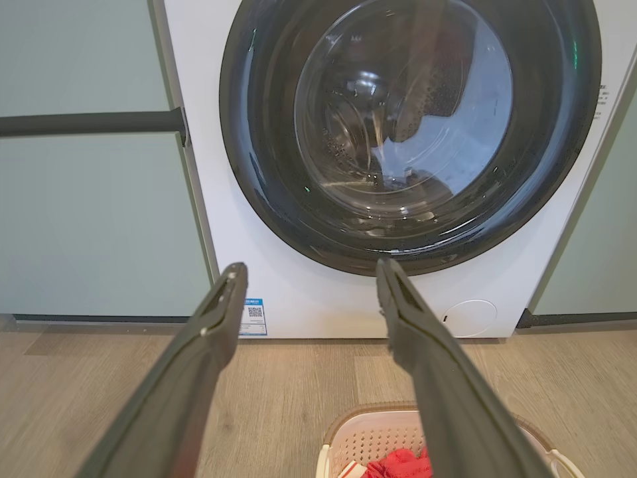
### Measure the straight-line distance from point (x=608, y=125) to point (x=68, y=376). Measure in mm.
1070

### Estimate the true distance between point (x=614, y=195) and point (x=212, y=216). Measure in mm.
669

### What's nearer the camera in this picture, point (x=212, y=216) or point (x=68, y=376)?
point (x=212, y=216)

